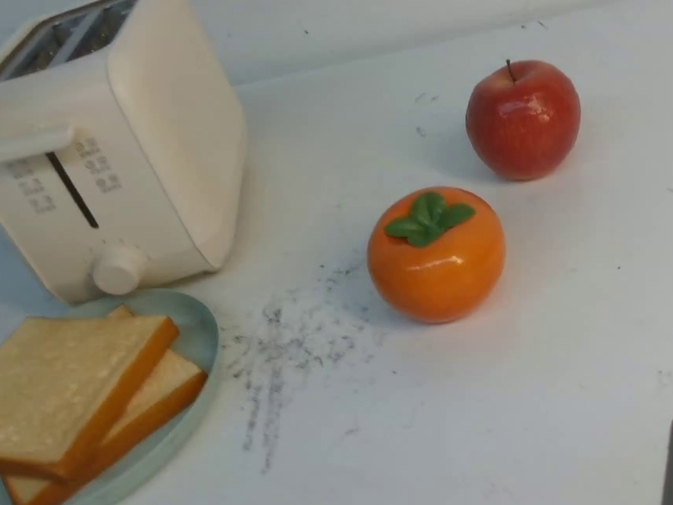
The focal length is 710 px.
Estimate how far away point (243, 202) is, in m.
0.609
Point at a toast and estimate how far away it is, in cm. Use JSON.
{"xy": [23, 423], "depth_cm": 39.1}
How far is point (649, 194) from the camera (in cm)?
47.7
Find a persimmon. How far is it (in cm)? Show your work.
Pixel: (437, 241)
Edges: (388, 302), (486, 204)
Size in the image = sqrt((486 - 388)**2 + (302 - 204)**2) = 139 px
Real size ~ 8.1 cm
Depth = focal length * real size / size in the image = 710 * 8.1 / 139 = 41.4 cm
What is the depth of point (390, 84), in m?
0.718
